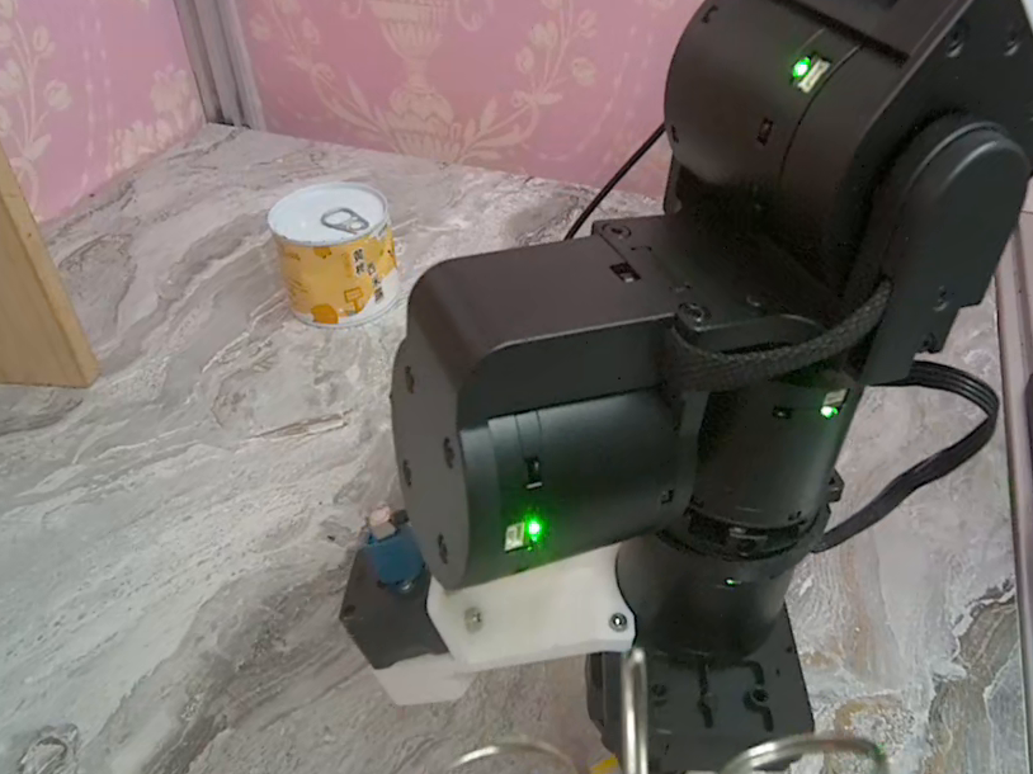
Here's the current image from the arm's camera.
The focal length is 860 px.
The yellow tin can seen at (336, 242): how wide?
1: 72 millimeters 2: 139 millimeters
1
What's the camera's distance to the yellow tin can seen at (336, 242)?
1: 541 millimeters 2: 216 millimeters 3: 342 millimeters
1
